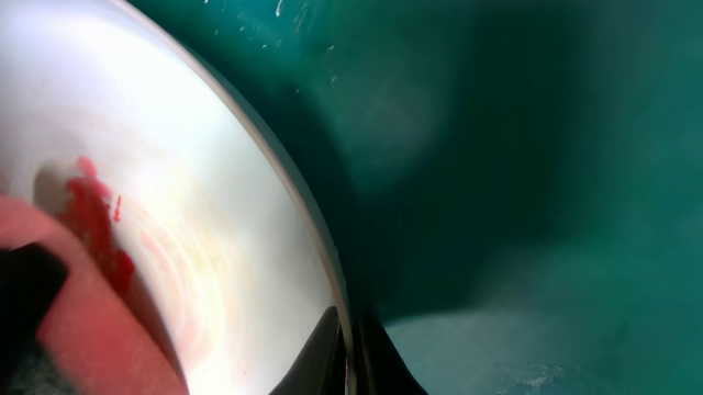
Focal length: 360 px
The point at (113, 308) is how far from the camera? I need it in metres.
0.115 m
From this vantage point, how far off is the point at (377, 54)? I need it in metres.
0.078 m
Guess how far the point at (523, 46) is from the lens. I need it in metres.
0.070 m
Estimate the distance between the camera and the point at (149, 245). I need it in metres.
0.106 m
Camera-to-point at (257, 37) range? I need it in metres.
0.085 m
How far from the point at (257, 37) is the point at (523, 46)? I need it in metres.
0.059 m
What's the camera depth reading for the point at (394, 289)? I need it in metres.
0.096 m
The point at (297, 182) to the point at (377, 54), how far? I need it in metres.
0.035 m
